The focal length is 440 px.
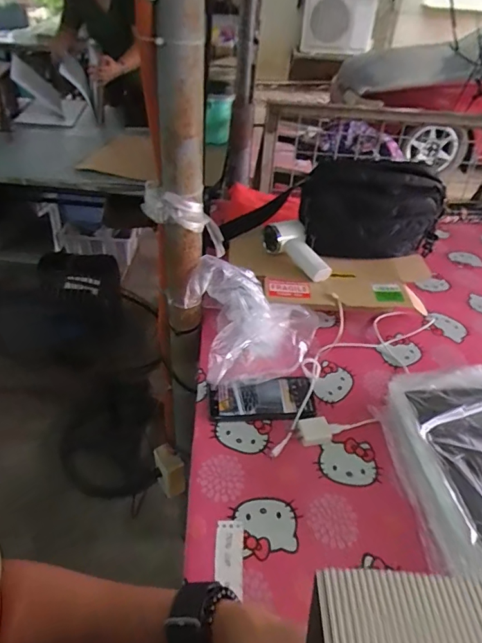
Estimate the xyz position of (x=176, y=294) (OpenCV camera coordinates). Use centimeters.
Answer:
(-10.8, -4.6, 74.0)

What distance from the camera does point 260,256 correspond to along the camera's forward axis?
2.855 feet

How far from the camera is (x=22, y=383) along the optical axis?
1.649 m

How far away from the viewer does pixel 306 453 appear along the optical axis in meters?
0.618

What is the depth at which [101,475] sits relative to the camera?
1.517 meters

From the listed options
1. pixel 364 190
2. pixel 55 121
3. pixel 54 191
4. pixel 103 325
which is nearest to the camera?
pixel 364 190

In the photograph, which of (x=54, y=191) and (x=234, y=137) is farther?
(x=54, y=191)

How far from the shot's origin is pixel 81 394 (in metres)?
1.663

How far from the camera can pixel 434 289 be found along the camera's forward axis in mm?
936

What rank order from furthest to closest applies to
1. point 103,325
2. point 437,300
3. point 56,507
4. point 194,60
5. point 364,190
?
point 56,507, point 103,325, point 437,300, point 364,190, point 194,60

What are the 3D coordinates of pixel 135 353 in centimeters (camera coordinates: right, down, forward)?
(-28.9, 8.9, 121.2)

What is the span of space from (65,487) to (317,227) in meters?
1.266

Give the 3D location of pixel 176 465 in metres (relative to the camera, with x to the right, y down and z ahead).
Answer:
(-0.152, 0.337, 1.035)

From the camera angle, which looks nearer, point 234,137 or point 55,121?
point 234,137

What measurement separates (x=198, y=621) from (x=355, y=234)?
2.236 ft

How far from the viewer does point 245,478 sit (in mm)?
591

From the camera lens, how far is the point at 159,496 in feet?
4.643

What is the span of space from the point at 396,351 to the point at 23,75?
198.9cm

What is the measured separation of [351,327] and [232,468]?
0.354m

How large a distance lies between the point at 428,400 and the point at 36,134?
6.395ft

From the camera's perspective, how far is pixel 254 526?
1.782 feet

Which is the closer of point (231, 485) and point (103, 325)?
point (231, 485)

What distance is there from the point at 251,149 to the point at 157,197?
25.11 inches
